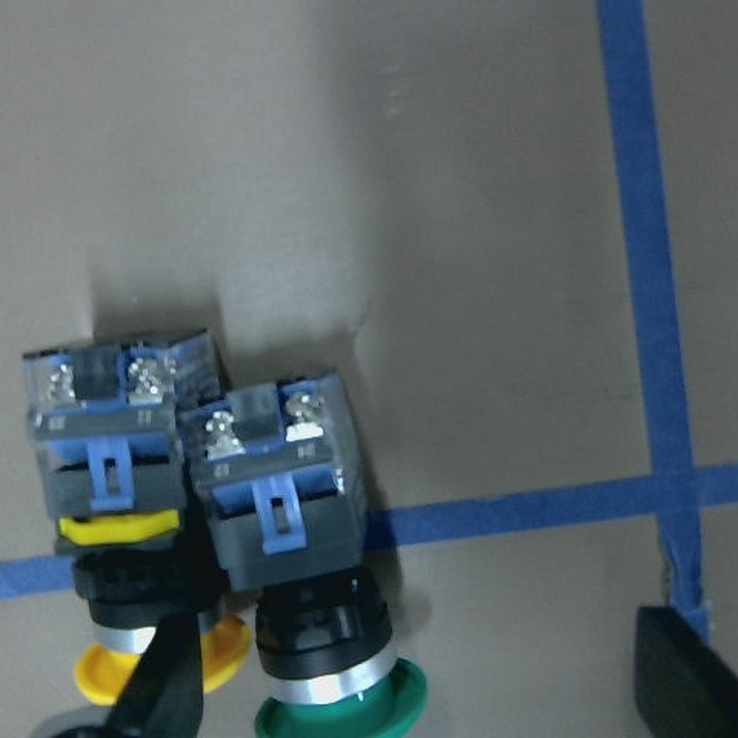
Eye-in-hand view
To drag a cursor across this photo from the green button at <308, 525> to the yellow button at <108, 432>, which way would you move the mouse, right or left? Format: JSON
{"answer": "left"}

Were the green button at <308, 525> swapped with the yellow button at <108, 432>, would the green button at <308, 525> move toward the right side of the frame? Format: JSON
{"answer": "no"}

